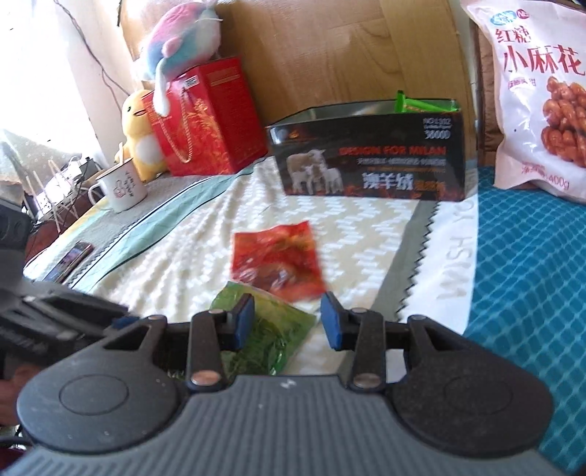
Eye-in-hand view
Locate a phone and estimate the distance from the camera (centimeters). (x=70, y=258), 35 cm
Is a red gift bag visible? (Y/N) Y
Point to a black tin box. (x=370, y=157)
